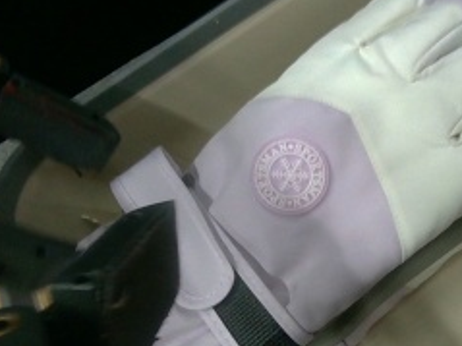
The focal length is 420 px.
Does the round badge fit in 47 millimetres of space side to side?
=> yes
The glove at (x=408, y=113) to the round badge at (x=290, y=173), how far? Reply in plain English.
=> Looks like 51 millimetres.
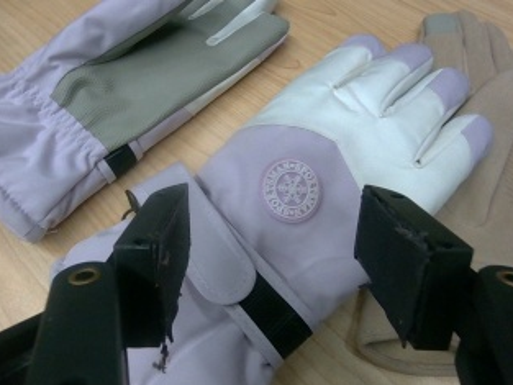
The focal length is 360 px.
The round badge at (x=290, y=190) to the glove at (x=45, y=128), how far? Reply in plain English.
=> Looks like 141 millimetres.
